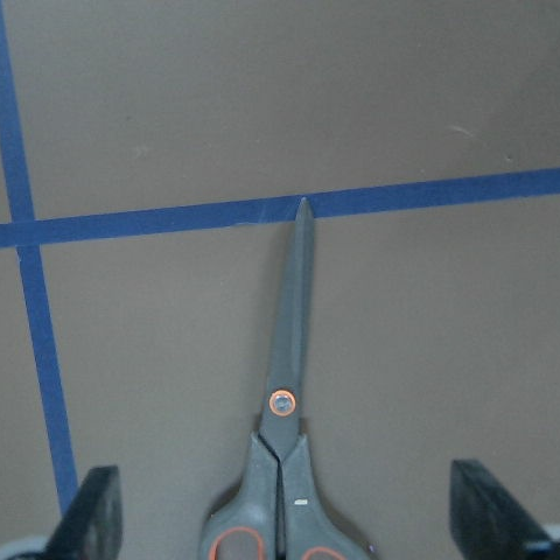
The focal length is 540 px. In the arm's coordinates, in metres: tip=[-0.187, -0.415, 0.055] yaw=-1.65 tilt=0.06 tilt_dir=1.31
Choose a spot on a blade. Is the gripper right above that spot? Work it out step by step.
Blade: pixel (279, 431)
Where the gripper would land: (280, 412)
Gap right in the image ≈ 0.000 m
Gap up in the image ≈ -0.009 m
Image right, in the arm's axes = (cos(yaw), sin(yaw)) = (cos(-1.65), sin(-1.65)) = (-0.079, -0.997)
Image up, in the arm's axes = (-sin(yaw), cos(yaw)) = (0.997, -0.079)
Move = gap right · image right + gap up · image up = 0.000 · (-0.079, -0.997) + (-0.009) · (0.997, -0.079) = (-0.009, 0.001) m
New position = tip + move = (-0.187, -0.415) + (-0.009, 0.001) = (-0.196, -0.414) m
Distance to move = √((-0.009)² + 0.001²) = 0.009 m
Lined up (within 0.02 m)? 0.009 < 0.02, so yes
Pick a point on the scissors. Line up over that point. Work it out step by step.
Scissors: pixel (274, 513)
Where the gripper would land: (280, 412)
Gap right in the image ≈ -0.003 m
Gap up in the image ≈ -0.044 m
Image right, in the arm's axes = (cos(yaw), sin(yaw)) = (cos(-1.65), sin(-1.65)) = (-0.079, -0.997)
Image up, in the arm's axes = (-sin(yaw), cos(yaw)) = (0.997, -0.079)
Move = gap right · image right + gap up · image up = -0.003 · (-0.079, -0.997) + (-0.044) · (0.997, -0.079) = (-0.044, 0.006) m
New position = tip + move = (-0.187, -0.415) + (-0.044, 0.006) = (-0.231, -0.409) m
Distance to move = √((-0.044)² + 0.006²) = 0.044 m
Lined up before moving (within 0.02 m)? 0.044 ≥ 0.02, so no
